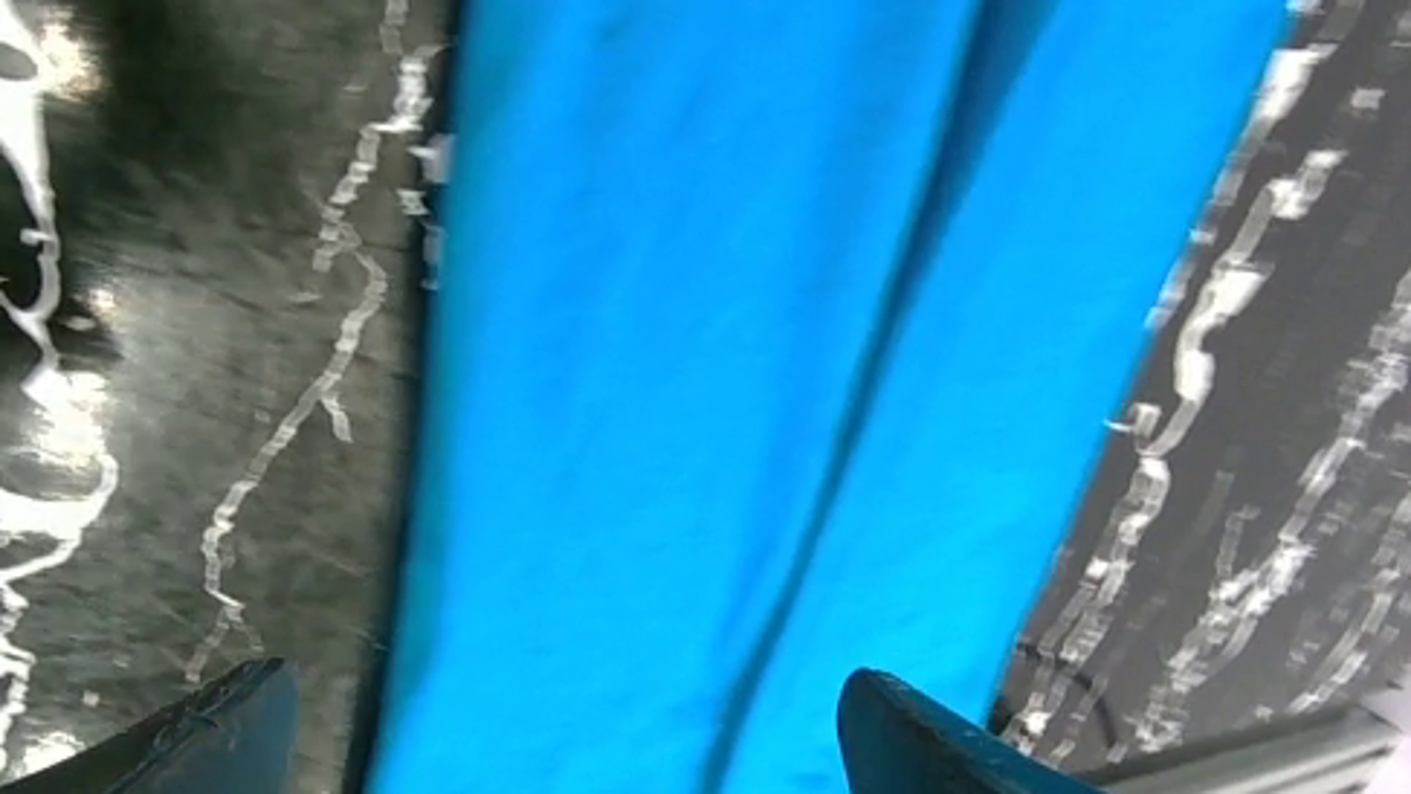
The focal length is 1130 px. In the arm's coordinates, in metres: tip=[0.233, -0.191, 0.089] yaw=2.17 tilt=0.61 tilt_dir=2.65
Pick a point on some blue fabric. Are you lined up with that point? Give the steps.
Blue fabric: at (844, 134)
Where the gripper would land, going straight down: (340, 440)
Error right in the image ≈ 0.106 m
Error up in the image ≈ 0.044 m
Image right, in the arm's axes = (cos(yaw), sin(yaw)) = (cos(2.17), sin(2.17)) = (-0.564, 0.826)
Image up, in the arm's axes = (-sin(yaw), cos(yaw)) = (-0.826, -0.564)
Move = error right × image right + error up × image up = 0.106 × (-0.564, 0.826) + 0.044 × (-0.826, -0.564) = (-0.096, 0.063) m
Goal = tip + move = (0.233, -0.191) + (-0.096, 0.063) = (0.137, -0.128) m
Distance to move = √((-0.096)² + 0.063²) = 0.115 m
Lined up (within 0.02 m)? 0.115 ≥ 0.02, so no
